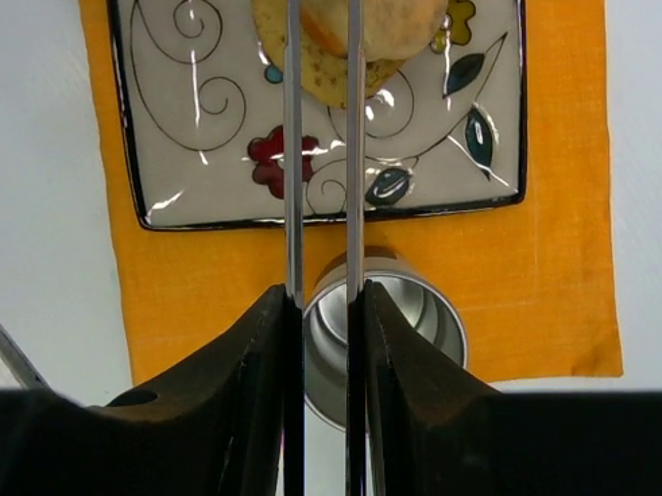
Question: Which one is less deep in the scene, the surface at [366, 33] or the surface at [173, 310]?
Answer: The surface at [366, 33] is closer to the camera.

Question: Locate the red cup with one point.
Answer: There isn't a red cup in this view.

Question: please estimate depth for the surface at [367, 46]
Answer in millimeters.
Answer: Roughly 219 millimetres.

